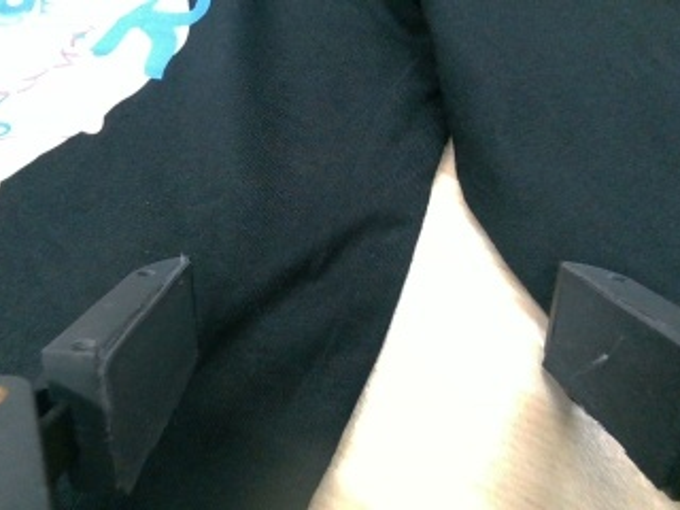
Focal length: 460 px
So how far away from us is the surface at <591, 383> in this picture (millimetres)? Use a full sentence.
Looking through the camera, the surface at <591, 383> is about 81mm away.

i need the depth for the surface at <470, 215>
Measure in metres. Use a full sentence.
Relative to the camera, the surface at <470, 215> sits at a depth of 0.118m.

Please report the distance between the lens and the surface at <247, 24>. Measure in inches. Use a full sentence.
The surface at <247, 24> has a depth from the camera of 5.7in.

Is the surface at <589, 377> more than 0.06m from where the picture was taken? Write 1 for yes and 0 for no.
1

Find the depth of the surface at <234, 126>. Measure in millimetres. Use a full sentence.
The surface at <234, 126> appears at a camera distance of 120mm.

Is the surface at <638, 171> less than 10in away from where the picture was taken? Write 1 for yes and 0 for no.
1

